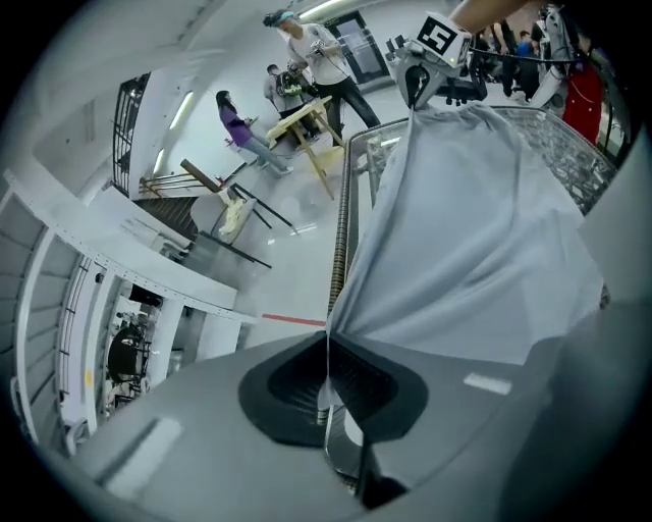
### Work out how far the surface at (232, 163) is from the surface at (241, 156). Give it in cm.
87.1

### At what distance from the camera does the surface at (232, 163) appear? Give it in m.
3.738

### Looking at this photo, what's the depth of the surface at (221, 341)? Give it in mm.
1022

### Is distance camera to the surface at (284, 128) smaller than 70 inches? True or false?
True.

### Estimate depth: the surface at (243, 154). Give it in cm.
315.6

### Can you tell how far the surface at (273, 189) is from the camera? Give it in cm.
224.3

